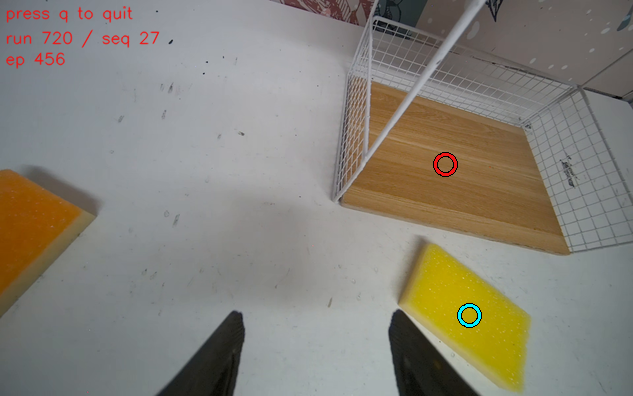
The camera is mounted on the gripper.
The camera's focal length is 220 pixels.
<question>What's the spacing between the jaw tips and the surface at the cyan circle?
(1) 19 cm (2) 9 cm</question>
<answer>(1)</answer>
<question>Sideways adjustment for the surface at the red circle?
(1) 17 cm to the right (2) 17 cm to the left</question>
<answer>(1)</answer>
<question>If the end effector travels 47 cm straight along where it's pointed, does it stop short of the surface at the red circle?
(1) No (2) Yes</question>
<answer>(1)</answer>
